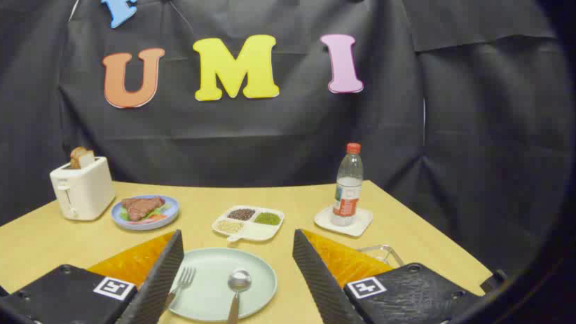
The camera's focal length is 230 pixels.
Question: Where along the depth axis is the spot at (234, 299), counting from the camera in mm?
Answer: Approximately 276 mm.

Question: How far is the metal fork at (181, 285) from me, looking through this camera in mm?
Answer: The depth is 293 mm.

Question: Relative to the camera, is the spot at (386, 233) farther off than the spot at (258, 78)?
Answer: no

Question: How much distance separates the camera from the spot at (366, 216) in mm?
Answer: About 579 mm from the camera.

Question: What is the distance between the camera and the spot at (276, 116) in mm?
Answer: 917 mm, roughly.

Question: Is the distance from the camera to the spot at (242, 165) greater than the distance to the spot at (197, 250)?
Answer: yes

